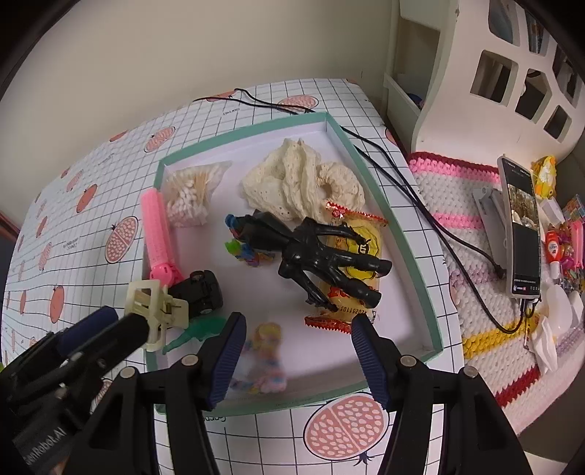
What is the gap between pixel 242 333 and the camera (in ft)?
0.361

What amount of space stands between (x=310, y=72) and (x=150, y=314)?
52.6 cm

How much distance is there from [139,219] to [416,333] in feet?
1.119

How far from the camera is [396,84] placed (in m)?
0.314

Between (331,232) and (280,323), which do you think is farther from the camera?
(280,323)

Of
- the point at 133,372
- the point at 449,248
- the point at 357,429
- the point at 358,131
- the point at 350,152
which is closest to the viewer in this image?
the point at 133,372

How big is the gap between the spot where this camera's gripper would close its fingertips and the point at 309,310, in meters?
0.052

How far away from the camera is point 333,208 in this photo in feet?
0.593

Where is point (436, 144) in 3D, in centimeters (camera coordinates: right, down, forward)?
(18.1, -14.7, 22.3)

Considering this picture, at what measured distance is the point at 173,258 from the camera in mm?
187

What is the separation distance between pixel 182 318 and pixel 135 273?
123mm

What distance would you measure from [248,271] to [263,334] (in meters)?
0.058

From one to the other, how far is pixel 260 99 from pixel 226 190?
0.231 m

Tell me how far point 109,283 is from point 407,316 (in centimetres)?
33.3

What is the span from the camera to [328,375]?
0.517ft

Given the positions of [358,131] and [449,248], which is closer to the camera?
[449,248]

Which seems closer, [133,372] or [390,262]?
[133,372]

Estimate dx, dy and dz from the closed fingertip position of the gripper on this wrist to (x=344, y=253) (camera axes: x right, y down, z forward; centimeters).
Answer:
(3.0, -3.9, 1.4)

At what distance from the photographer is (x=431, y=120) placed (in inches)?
7.59

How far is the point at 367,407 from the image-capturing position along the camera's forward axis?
0.145m

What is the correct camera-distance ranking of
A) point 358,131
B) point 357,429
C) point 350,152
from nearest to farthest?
point 357,429
point 350,152
point 358,131

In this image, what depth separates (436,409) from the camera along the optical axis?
0.441 ft

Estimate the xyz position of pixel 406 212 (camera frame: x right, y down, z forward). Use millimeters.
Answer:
(114, -47, 212)

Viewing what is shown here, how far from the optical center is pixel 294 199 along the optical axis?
7.15 inches

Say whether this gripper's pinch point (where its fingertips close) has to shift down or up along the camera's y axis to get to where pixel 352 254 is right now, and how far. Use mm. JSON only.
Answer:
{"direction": "up", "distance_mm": 39}

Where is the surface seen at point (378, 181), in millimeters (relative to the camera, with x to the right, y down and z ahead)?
(92, -86, 230)

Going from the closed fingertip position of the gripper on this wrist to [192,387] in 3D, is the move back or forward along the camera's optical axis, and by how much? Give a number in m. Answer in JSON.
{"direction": "back", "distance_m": 0.065}
